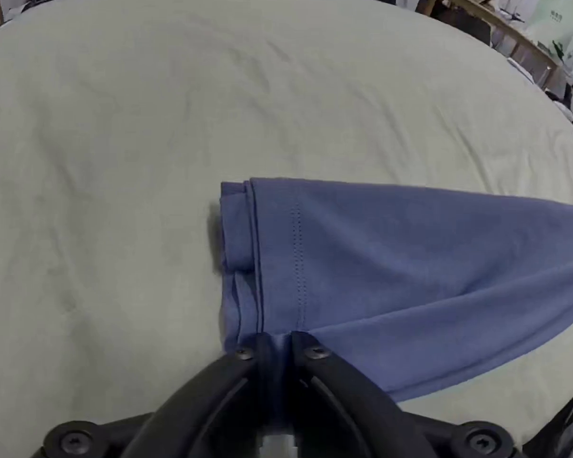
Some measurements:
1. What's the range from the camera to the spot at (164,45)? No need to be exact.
23 centimeters
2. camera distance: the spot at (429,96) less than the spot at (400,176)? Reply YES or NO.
NO
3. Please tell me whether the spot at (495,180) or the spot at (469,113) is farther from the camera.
The spot at (469,113)
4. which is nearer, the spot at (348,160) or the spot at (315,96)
The spot at (348,160)
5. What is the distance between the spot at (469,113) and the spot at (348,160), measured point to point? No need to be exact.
24 centimeters
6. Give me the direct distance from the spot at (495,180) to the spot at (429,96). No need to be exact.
13 centimeters
